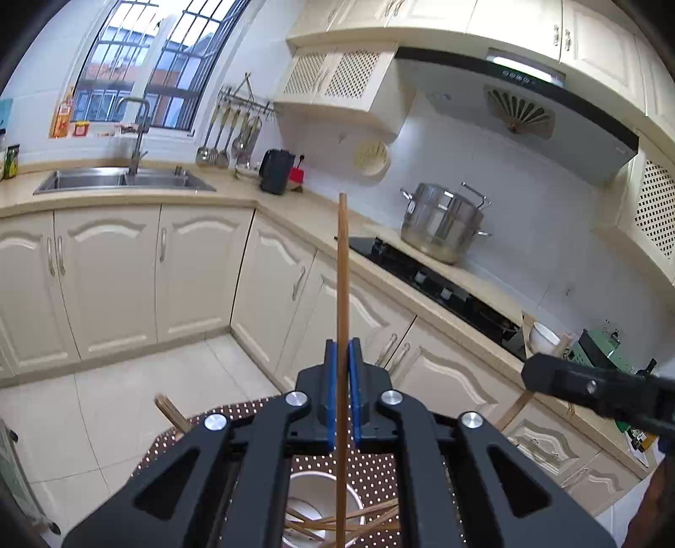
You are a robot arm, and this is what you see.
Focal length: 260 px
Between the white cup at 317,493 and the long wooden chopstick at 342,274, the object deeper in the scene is the white cup.
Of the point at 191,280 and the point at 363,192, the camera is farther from the point at 363,192.
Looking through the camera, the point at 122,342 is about eighty-two centimetres away.
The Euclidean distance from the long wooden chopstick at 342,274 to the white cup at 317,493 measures twenty-one centimetres.
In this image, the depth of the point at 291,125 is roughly one hundred fifty-two centimetres.
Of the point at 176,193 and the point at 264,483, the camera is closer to the point at 264,483.
